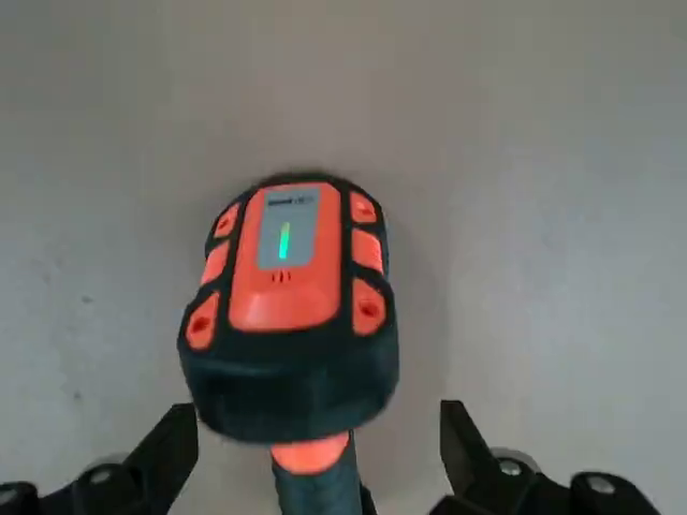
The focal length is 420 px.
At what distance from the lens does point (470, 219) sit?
0.184 metres

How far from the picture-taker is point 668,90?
170mm

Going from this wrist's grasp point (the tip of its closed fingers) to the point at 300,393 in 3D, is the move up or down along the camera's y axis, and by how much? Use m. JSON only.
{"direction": "up", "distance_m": 0.019}

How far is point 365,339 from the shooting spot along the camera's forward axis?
11.3 centimetres

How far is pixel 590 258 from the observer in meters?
0.189

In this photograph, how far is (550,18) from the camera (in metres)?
0.162

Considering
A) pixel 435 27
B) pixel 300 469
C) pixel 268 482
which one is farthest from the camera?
pixel 268 482

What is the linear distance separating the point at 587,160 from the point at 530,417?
0.425 feet

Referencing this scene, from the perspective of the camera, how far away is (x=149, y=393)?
20.7 cm

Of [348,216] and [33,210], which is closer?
[348,216]

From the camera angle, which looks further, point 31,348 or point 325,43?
point 31,348

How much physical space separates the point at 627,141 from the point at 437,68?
0.087m

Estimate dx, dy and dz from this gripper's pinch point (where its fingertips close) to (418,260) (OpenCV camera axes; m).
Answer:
(0.042, -0.054, 0.034)

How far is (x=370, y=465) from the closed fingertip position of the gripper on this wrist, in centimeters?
8.7

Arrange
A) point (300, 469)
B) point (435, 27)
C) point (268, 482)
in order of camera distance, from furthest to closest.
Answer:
point (268, 482)
point (435, 27)
point (300, 469)

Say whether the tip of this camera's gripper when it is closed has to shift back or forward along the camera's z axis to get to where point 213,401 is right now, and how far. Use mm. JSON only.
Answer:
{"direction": "back", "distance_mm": 43}

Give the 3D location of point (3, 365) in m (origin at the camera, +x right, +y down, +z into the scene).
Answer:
(-0.167, 0.052, 0.202)

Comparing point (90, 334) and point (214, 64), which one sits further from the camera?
point (90, 334)

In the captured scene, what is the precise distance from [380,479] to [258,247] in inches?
6.17

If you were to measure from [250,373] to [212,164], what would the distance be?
0.104 m

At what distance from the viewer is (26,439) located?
21.4 centimetres

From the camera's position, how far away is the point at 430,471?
8.71 inches

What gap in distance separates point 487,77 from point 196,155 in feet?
0.409

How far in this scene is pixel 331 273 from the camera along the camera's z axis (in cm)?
12.7

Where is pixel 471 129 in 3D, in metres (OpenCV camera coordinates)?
(0.053, -0.055, 0.174)

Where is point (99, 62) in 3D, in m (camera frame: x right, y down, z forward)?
(-0.099, -0.079, 0.166)
